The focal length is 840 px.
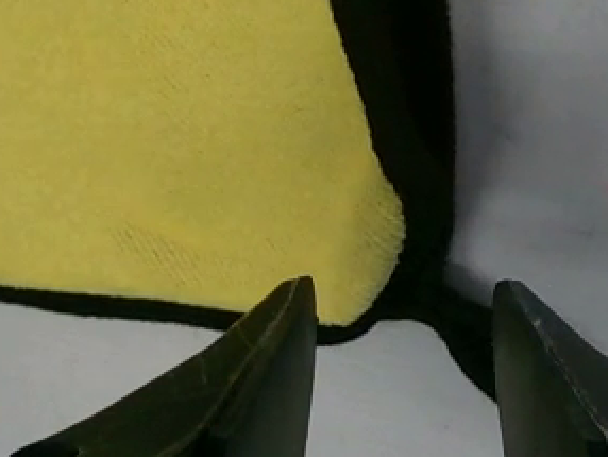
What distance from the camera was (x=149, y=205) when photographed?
0.695 ft

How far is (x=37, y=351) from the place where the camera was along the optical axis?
0.270m

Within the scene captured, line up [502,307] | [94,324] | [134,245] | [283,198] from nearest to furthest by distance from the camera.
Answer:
[502,307]
[283,198]
[134,245]
[94,324]

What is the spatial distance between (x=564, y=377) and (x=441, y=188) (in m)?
0.083

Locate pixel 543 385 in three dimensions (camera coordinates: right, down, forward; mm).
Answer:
(28, 19, 97)

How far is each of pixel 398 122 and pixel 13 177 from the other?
0.115 m

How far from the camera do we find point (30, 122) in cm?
21.8

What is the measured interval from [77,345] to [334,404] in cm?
8.4

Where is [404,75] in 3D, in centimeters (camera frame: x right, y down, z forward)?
(2.0, -3.0, 16.5)

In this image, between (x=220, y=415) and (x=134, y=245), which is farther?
(x=134, y=245)

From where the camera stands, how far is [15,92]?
0.216 m

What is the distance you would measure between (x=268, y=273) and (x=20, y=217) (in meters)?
0.074

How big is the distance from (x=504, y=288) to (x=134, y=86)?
10.3 centimetres

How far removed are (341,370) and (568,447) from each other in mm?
138

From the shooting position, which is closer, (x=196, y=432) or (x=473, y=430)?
(x=196, y=432)

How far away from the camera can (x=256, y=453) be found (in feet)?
0.316

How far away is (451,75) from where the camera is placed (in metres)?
0.164

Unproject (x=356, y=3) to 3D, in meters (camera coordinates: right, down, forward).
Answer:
(0.010, -0.042, 0.154)

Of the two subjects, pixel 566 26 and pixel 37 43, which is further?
pixel 37 43

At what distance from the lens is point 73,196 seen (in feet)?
0.731

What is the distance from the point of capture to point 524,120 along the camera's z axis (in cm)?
16.2

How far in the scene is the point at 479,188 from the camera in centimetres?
17.4

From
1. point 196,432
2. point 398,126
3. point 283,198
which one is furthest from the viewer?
point 283,198
